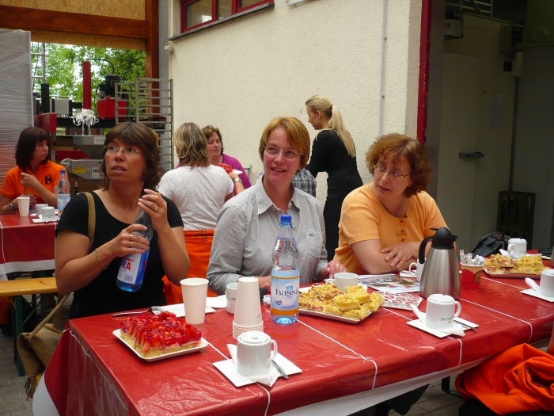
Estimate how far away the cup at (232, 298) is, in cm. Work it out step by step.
Endpoints: (233, 282), (229, 313)
Actual span ≈ 10.1 cm
Span in pixels = √((233 − 229)² + (313 − 282)²) = 31 px
Focal length ≈ 560 px
Distance from the camera = focal length × actual span / span in pixels = 560 × 10.1 / 31 = 182.5 cm
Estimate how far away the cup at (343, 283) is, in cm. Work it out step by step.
Endpoints: (333, 282), (358, 282)
Actual span ≈ 8.6 cm
Span in pixels = 358 − 333 = 25 px
Distance from the camera = focal length × actual span / span in pixels = 560 × 8.6 / 25 = 192.6 cm
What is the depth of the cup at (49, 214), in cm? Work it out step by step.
Endpoints: (40, 216), (58, 216)
Actual span ≈ 11.7 cm
Span in pixels = 58 − 40 = 18 px
Distance from the camera = focal length × actual span / span in pixels = 560 × 11.7 / 18 = 364.0 cm
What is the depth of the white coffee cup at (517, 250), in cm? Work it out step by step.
Endpoints: (517, 238), (517, 259)
Actual span ≈ 10.3 cm
Span in pixels = 259 − 238 = 21 px
Distance from the camera = focal length × actual span / span in pixels = 560 × 10.3 / 21 = 274.7 cm
